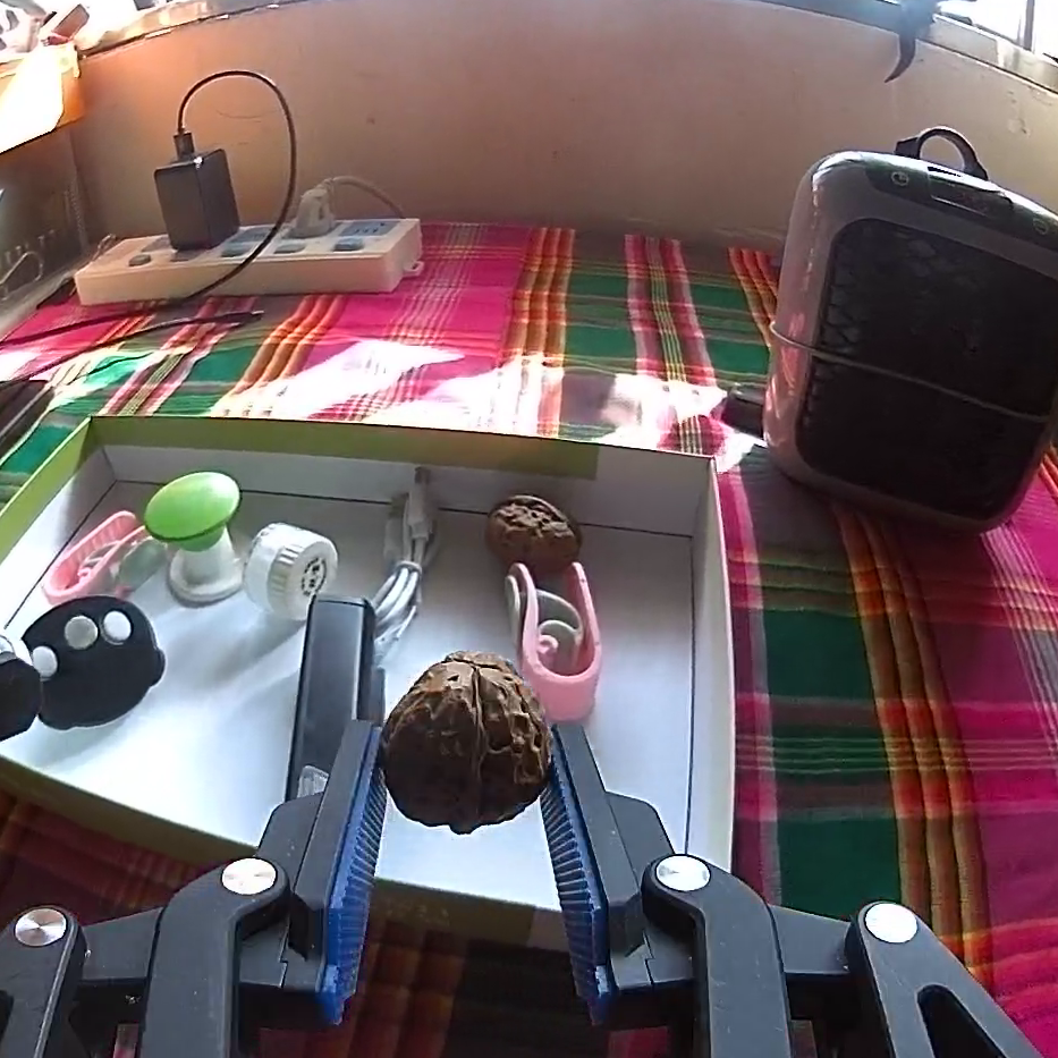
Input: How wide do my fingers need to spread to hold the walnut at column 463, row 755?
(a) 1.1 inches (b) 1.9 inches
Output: (a)
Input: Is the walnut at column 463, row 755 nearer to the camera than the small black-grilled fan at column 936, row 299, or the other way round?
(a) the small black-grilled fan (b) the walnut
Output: (b)
